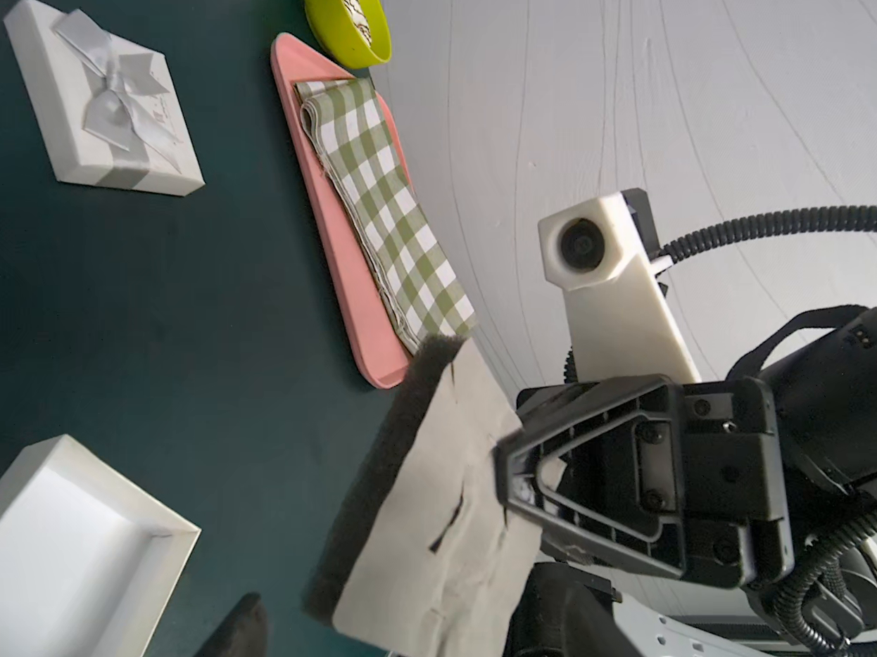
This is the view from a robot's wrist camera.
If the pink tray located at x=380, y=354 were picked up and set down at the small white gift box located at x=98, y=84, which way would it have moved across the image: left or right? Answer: Left
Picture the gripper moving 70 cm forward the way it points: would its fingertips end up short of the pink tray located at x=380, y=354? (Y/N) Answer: N
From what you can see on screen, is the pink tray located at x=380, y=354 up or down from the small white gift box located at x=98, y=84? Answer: Down
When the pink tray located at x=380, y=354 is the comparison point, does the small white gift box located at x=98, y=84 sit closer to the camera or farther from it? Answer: Closer
